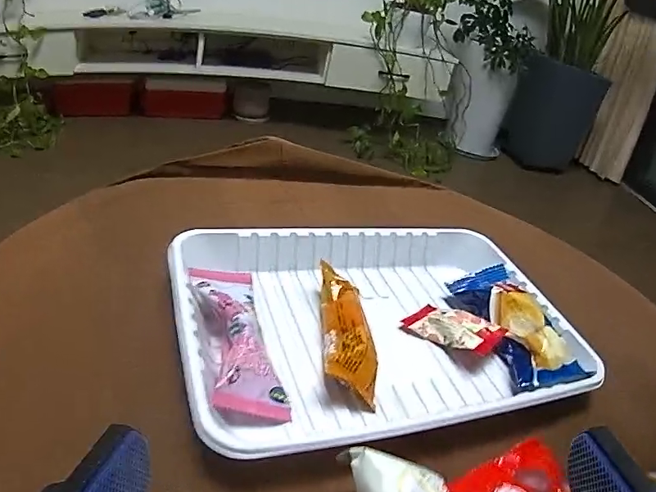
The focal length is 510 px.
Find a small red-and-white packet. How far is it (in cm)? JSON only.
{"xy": [451, 327], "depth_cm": 38.2}
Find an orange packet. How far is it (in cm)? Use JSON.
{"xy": [347, 335], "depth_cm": 33.2}
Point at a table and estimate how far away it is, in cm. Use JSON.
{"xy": [46, 335], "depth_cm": 29.8}
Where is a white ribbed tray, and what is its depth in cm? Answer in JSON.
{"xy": [243, 441], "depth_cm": 24.2}
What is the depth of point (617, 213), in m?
2.17
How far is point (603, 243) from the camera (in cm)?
184.7
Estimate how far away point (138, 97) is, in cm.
180.8
